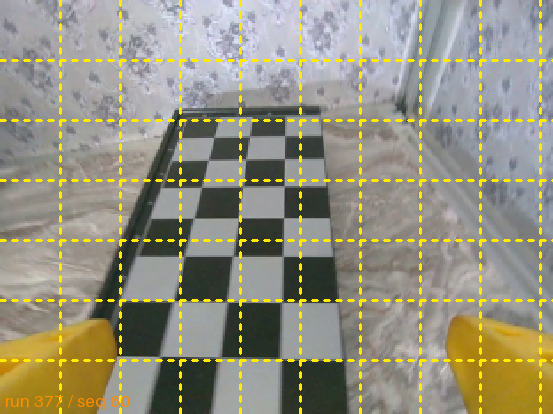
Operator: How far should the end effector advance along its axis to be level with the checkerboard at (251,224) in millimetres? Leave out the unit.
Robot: 188
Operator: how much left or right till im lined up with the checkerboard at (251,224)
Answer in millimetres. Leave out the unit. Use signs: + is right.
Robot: -23
